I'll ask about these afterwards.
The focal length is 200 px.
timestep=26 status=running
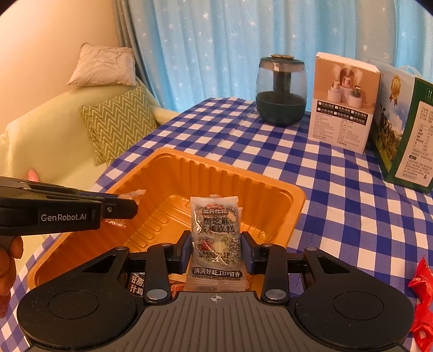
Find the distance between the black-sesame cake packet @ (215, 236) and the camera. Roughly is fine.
Depth: 0.14 m.
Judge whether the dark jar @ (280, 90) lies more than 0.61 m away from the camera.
nope
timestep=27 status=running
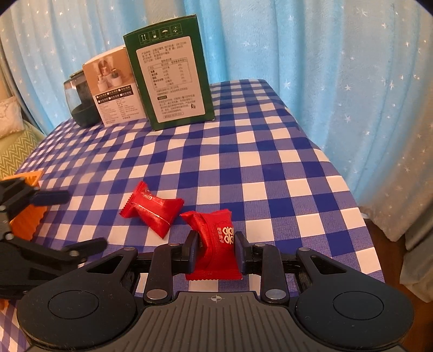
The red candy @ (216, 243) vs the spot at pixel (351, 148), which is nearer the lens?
It looks like the red candy @ (216, 243) is nearer.
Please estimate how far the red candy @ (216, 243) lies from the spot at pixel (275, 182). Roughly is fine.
About 0.14 m.
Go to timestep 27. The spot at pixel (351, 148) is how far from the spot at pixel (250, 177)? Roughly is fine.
~0.58 m
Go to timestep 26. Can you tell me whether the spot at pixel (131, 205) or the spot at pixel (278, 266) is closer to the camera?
The spot at pixel (278, 266) is nearer the lens.
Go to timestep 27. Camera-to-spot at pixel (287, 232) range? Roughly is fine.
0.20 m or so.
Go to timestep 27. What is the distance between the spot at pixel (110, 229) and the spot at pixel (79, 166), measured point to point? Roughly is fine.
It comes to 0.20 m.
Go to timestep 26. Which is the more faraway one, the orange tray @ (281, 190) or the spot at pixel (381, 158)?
The farther one is the spot at pixel (381, 158).
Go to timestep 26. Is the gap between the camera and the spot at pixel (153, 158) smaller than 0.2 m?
nope
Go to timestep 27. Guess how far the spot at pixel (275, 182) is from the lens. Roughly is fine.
The camera is 0.24 m from the spot at pixel (275, 182).
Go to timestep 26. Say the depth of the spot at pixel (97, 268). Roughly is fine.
Roughly 0.07 m.
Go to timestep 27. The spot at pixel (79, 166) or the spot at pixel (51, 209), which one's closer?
That would be the spot at pixel (51, 209).
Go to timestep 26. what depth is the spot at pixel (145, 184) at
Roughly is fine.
Depth: 0.27 m.
